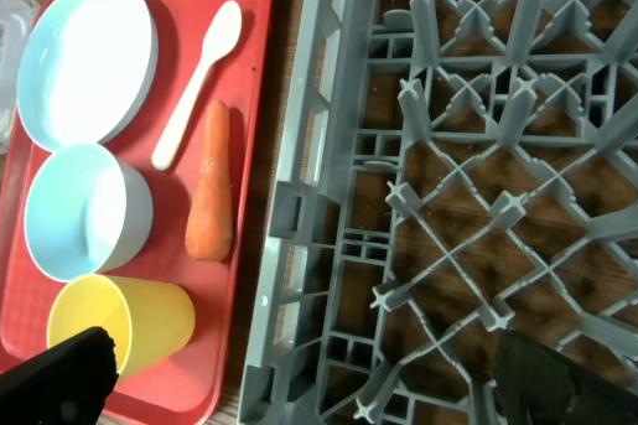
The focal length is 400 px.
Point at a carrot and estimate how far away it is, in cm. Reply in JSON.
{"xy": [209, 227], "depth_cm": 29.8}
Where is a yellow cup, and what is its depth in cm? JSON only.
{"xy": [143, 309], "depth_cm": 26.7}
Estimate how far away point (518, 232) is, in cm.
25.3
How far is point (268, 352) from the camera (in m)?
0.204
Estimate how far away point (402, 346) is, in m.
0.264
